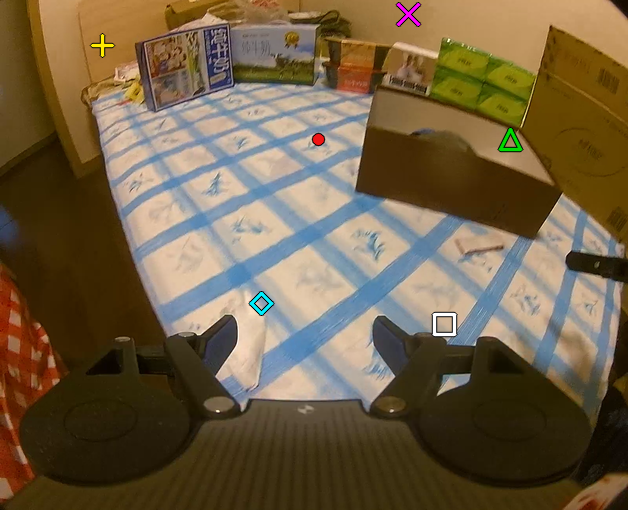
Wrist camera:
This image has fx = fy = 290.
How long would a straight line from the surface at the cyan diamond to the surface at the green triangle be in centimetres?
61.5 centimeters
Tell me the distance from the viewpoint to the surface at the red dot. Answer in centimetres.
57.4 centimeters
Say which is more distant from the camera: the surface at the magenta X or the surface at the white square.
the surface at the magenta X
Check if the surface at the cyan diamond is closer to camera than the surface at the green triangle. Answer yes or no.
yes
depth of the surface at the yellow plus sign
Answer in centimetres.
88.6 centimeters
